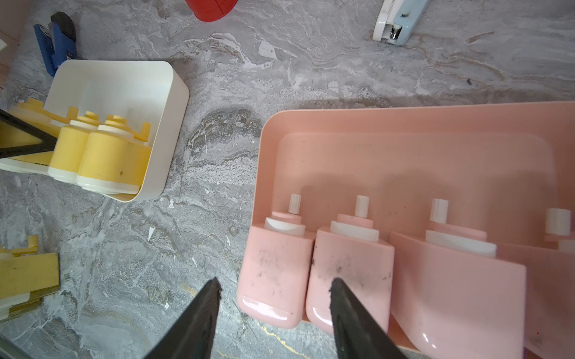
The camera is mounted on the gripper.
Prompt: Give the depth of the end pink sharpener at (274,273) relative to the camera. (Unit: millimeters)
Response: Approximately 149 mm

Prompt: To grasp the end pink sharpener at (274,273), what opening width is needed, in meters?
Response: Approximately 0.052 m

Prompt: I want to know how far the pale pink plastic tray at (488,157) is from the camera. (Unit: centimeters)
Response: Approximately 18.8 cm

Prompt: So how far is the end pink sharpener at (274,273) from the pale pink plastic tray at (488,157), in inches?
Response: Approximately 8.7 in

